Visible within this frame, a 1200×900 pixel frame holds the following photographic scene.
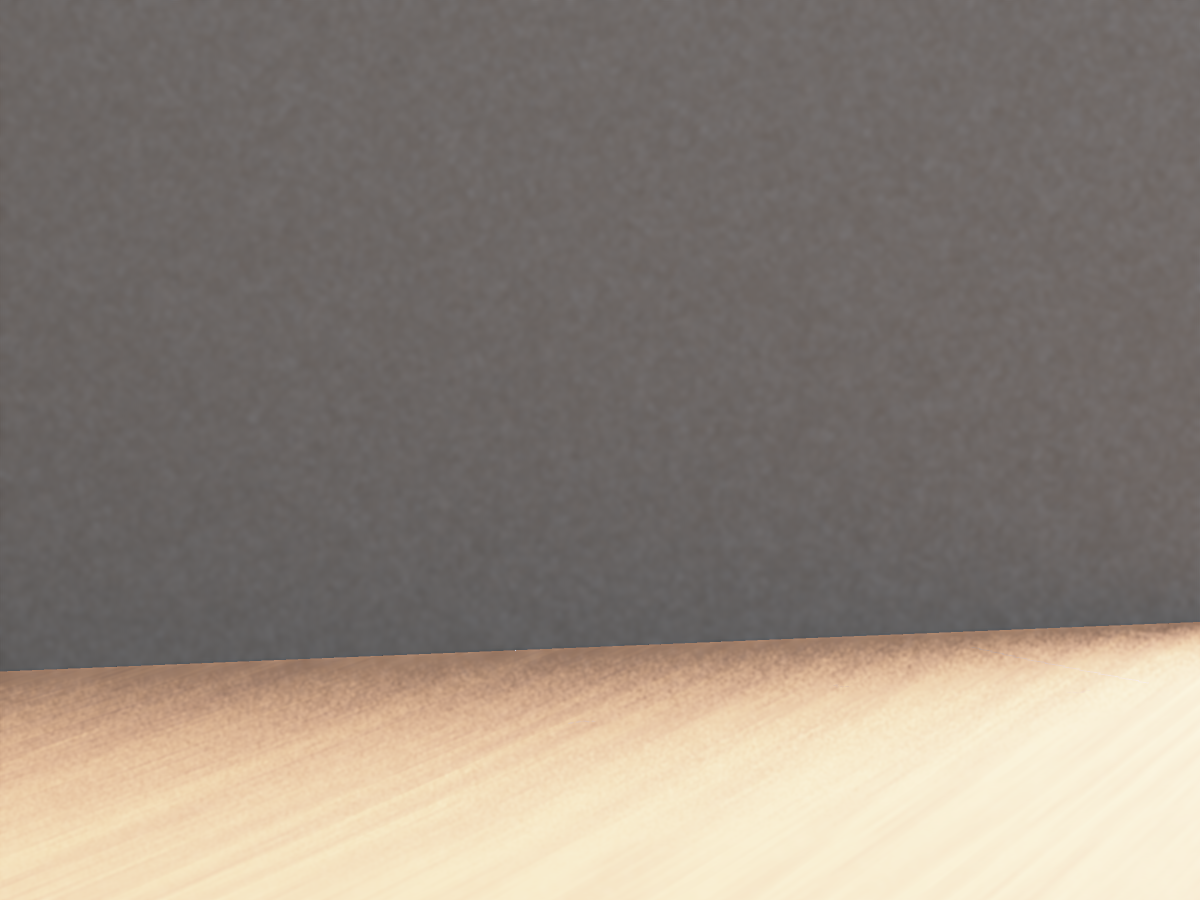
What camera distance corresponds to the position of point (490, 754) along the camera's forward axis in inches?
12.80

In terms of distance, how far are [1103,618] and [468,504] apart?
0.12 metres

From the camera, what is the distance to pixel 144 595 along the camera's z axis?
37.0 centimetres

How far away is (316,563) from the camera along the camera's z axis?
37.6cm

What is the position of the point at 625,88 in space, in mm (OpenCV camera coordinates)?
(4, -61, 374)

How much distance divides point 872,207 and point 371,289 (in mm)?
88

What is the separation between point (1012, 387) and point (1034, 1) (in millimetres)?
68

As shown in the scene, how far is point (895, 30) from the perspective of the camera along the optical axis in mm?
383

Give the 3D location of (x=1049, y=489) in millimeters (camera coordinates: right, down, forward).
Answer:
(81, 7, 402)

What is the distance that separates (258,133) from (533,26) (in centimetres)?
4.9

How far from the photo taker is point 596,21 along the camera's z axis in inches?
14.62

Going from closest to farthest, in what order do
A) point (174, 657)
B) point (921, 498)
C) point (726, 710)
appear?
point (726, 710) < point (174, 657) < point (921, 498)

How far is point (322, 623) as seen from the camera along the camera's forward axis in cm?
37.8

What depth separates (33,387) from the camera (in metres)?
0.36

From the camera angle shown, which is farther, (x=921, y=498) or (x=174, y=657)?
(x=921, y=498)

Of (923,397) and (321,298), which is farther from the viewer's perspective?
(923,397)

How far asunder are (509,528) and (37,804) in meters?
0.11

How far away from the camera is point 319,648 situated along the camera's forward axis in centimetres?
37.8

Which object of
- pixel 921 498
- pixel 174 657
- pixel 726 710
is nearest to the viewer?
pixel 726 710

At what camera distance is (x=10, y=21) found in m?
0.35

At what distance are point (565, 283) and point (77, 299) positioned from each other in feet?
0.27

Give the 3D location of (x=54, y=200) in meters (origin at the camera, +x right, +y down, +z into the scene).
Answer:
(-0.088, -0.040, 0.357)
